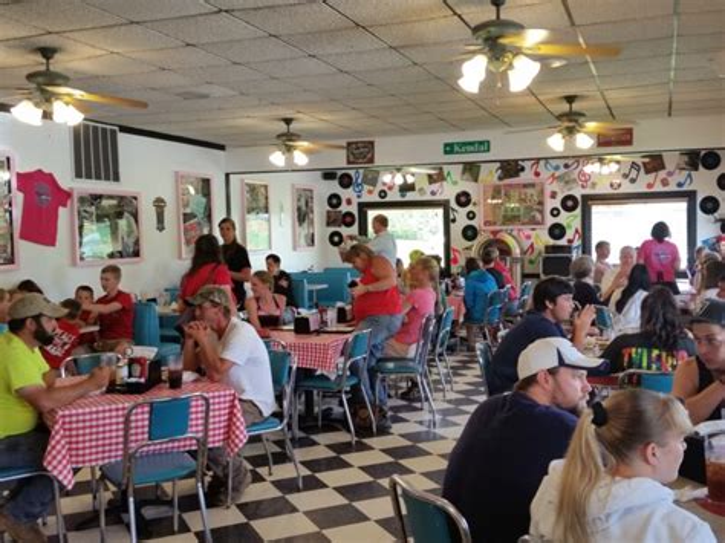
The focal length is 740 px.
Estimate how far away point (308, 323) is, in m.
5.914
